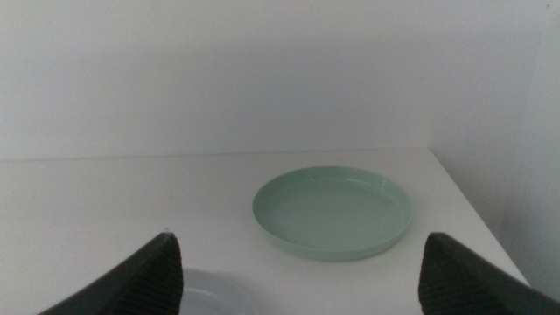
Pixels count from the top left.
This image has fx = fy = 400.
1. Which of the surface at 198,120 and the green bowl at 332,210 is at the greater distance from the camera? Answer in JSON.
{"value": "surface at 198,120"}
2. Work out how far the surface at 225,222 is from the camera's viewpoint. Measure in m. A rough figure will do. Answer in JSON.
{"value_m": 0.47}
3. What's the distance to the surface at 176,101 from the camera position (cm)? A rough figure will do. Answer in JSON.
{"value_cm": 62}
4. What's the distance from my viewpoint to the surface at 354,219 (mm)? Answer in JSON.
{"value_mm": 475}
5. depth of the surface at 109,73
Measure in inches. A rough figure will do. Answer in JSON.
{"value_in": 24}
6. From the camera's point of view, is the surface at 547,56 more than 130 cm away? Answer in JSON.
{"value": false}
